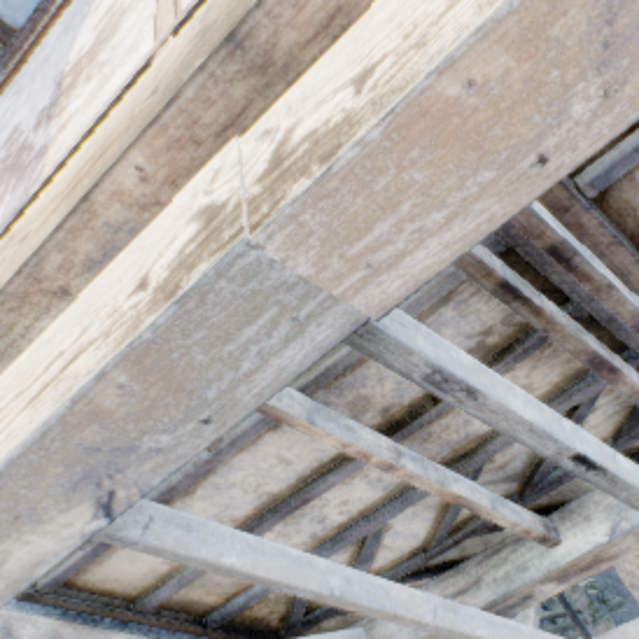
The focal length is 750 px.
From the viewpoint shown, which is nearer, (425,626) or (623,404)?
(425,626)

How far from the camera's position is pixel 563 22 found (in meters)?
0.84

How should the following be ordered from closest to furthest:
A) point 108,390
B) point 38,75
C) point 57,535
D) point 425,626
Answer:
point 108,390 → point 57,535 → point 425,626 → point 38,75

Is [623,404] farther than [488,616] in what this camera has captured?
Yes

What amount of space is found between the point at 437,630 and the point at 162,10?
88.7 inches

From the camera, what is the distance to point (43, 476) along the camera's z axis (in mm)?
1355

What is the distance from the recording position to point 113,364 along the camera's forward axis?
46.1 inches

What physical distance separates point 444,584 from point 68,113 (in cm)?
286

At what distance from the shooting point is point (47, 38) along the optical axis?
4.21 m

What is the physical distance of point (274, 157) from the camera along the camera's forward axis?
3.55 feet

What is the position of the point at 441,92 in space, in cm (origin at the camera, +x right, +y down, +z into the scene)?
(15, -27, 89)

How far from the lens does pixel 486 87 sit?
889mm

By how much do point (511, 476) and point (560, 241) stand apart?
1770mm

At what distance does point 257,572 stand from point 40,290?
89 centimetres

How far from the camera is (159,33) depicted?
2440mm

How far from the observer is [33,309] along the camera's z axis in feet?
6.16

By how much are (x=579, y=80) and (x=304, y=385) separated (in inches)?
77.7

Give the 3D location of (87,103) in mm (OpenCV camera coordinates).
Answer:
(-860, -814, 2884)

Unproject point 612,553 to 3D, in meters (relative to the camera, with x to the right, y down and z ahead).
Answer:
(1.38, 1.09, 3.39)

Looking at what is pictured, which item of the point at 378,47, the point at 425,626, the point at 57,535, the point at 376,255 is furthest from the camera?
the point at 425,626

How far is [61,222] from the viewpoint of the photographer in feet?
5.58

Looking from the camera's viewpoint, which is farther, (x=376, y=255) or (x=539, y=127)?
(x=376, y=255)

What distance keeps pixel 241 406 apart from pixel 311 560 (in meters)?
0.98
